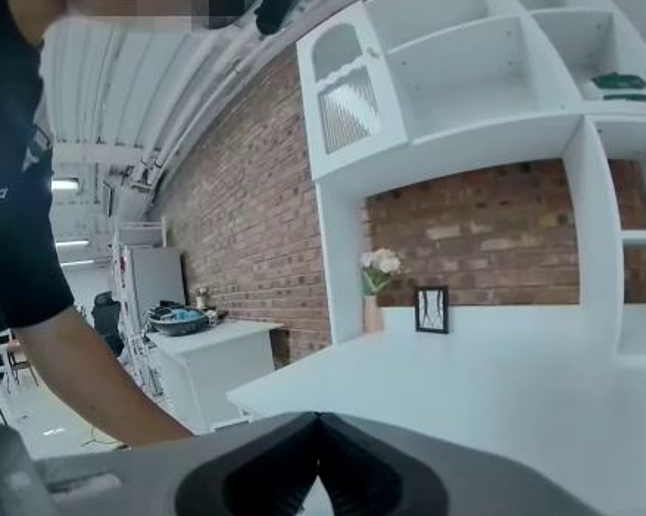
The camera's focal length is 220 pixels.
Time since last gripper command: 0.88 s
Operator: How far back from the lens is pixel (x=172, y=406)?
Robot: It's 121.3 cm away.
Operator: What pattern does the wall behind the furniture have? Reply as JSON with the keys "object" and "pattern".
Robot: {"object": "wall", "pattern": "brick"}
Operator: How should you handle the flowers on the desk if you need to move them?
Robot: Grip the container gently around its body and keep it upright so it doesn't tip and the blooms aren't crushed.
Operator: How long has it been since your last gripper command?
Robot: It has been 0.88 s since my last gripper command.
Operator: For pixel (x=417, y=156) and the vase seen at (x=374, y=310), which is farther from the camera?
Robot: The vase seen at (x=374, y=310) is further.
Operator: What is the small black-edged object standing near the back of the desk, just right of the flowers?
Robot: A black picture frame
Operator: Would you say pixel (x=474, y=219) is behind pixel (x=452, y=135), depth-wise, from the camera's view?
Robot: yes
